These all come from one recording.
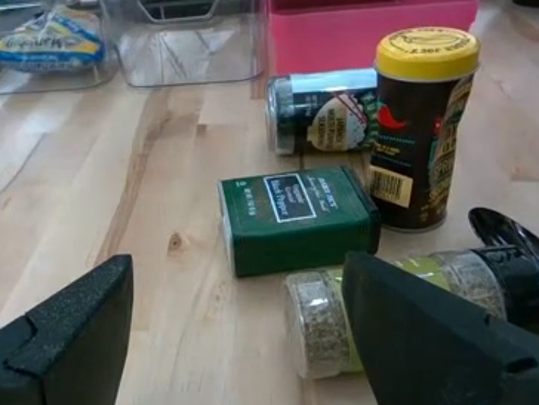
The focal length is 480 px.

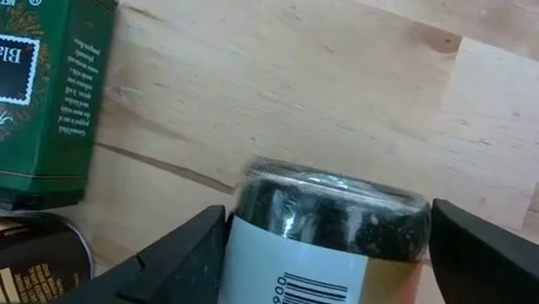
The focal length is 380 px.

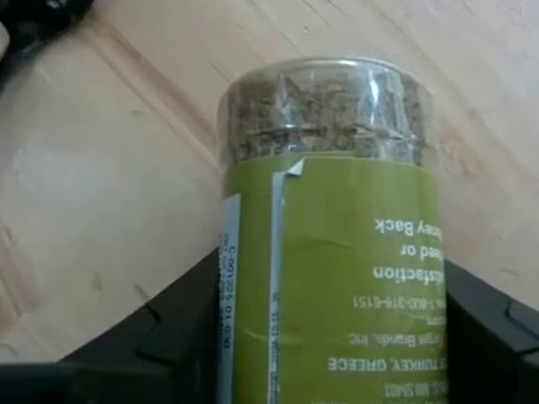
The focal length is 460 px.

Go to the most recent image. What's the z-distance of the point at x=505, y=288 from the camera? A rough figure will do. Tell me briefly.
That's 4 inches.

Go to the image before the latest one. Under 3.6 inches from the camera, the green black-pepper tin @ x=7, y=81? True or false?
false

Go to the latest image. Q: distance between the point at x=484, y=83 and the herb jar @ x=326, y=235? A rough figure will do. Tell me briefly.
I get 3 inches.

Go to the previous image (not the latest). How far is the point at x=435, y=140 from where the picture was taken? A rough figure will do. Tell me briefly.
5 inches, roughly.

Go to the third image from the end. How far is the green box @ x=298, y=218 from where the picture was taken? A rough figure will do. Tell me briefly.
Somewhere near 10 inches.

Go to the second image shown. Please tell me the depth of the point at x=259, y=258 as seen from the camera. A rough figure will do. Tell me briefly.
It's 3 inches away.

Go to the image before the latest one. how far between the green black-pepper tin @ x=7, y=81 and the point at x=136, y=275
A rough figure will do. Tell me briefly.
Best guess: 4 inches.

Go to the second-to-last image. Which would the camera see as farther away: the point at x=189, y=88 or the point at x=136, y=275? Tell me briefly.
It would be the point at x=189, y=88.

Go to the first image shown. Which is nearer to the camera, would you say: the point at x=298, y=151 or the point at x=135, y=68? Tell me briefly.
The point at x=298, y=151, by the look of it.

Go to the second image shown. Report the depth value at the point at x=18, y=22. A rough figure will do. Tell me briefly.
It's 5 inches away.

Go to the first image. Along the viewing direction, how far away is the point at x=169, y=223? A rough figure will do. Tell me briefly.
Roughly 12 inches.

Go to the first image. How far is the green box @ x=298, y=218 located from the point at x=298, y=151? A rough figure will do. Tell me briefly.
My estimate is 4 inches.

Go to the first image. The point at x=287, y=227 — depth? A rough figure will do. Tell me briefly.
I'd estimate 10 inches.

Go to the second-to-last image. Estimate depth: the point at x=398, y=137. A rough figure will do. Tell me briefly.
The point at x=398, y=137 sits about 5 inches away.

